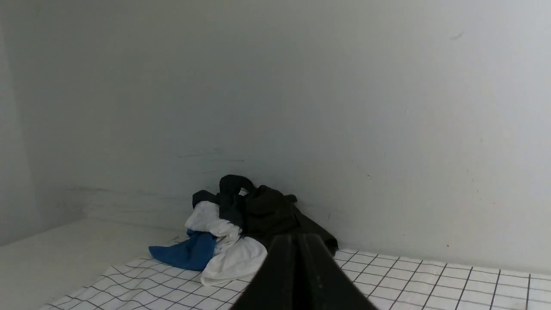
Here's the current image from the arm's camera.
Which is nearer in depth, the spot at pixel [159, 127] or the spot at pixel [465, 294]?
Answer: spot at pixel [465, 294]
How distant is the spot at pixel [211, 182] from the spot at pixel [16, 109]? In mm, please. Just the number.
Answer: 844
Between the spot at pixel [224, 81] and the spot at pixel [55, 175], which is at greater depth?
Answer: spot at pixel [55, 175]
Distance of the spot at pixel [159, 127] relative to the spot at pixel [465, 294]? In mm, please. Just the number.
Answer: 845
